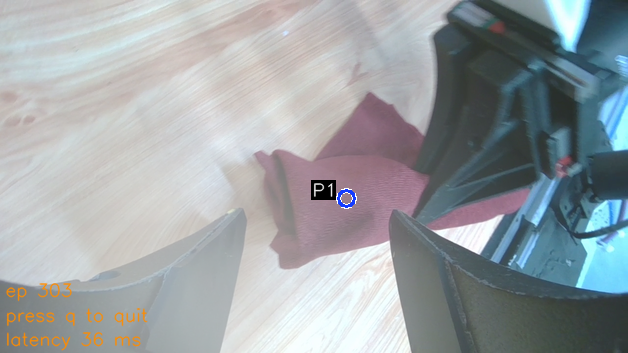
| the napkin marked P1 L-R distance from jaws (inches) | 0.6 to the right |
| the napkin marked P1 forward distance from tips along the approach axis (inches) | 0.9 |
